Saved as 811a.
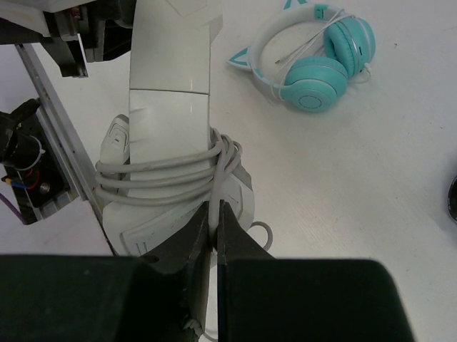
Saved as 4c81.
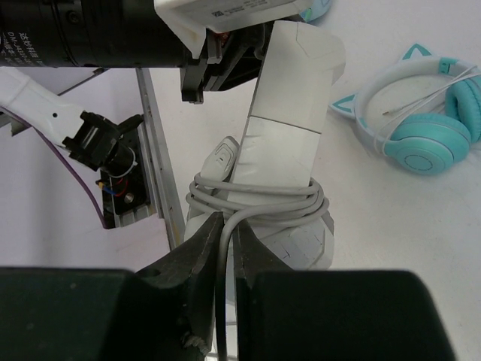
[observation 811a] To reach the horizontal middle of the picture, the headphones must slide left.
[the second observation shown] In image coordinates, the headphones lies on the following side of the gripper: right.
